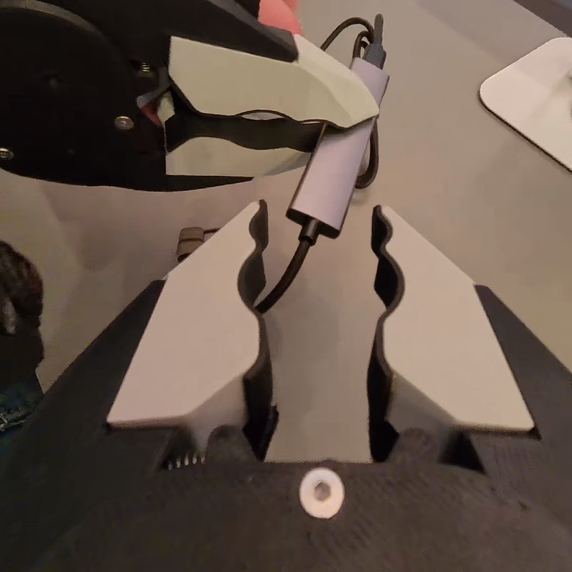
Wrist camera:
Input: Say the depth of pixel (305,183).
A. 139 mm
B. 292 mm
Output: A
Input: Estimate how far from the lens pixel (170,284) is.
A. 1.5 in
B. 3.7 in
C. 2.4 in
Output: B
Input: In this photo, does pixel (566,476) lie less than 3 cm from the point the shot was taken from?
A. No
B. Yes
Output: A
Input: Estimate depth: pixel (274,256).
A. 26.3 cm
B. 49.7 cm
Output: A
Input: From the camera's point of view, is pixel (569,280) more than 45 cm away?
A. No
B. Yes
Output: A
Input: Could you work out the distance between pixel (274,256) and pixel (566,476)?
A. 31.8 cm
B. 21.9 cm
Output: B
